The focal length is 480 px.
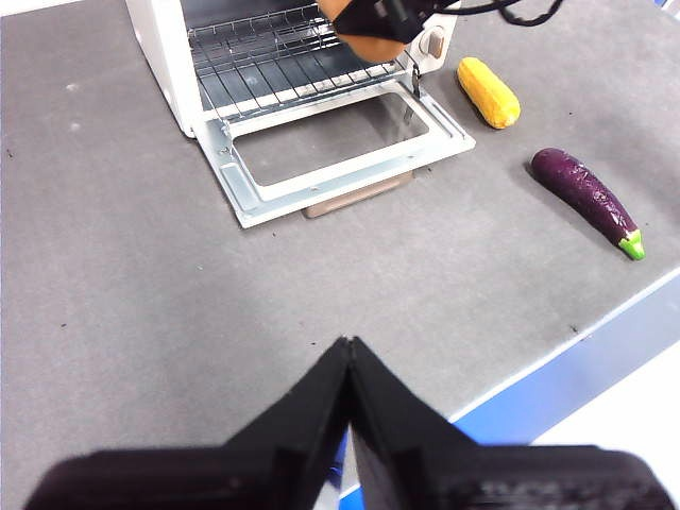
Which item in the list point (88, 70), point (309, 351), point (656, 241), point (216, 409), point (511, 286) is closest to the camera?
point (216, 409)

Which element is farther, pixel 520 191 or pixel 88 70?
pixel 88 70

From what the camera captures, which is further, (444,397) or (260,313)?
(260,313)

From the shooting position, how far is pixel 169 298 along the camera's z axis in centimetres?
47.7

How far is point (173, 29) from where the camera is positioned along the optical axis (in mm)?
447

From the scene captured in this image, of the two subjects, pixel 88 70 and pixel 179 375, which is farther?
pixel 88 70

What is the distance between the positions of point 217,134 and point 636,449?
1.725ft

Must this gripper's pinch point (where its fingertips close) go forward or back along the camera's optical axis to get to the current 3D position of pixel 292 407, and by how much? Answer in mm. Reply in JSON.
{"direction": "back", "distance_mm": 32}

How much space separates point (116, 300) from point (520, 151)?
1.659ft

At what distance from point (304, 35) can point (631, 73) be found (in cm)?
49.3

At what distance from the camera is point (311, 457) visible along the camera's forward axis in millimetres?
76

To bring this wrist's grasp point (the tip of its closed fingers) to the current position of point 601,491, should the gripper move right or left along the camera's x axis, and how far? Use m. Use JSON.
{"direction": "right", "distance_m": 0.026}

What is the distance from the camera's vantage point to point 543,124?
2.150 feet

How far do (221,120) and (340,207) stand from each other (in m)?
0.172

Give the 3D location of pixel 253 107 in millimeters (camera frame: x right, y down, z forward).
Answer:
(-112, -176, 574)

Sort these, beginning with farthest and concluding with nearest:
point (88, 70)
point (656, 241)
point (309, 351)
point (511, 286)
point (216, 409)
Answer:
point (88, 70), point (656, 241), point (511, 286), point (309, 351), point (216, 409)

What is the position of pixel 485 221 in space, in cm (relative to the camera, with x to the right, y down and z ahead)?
(15.9, -4.0, 56.0)

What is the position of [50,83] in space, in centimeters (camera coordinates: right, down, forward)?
(-38.5, -22.3, 62.6)

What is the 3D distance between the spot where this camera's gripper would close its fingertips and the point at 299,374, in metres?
0.336

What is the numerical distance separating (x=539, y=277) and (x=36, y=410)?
49.7 cm

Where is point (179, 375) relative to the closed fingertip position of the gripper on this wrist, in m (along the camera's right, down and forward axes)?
(-0.154, 0.079, 0.314)

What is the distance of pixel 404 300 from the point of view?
49.6cm

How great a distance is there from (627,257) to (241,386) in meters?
0.442

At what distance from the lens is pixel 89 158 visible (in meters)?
0.563

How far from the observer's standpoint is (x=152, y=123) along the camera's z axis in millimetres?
602

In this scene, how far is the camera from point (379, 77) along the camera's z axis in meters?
0.622

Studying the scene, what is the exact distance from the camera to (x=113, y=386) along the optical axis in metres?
0.428
